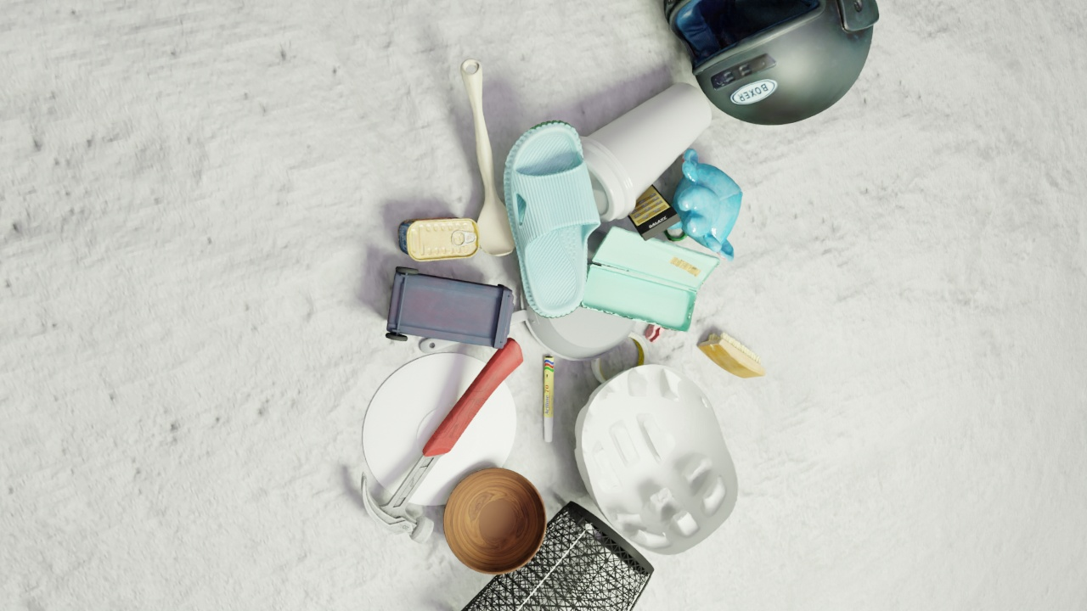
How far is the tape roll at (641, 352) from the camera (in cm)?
121.7
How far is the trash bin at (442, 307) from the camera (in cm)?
104.2
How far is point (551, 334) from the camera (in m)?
1.107
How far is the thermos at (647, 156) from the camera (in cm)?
111.6
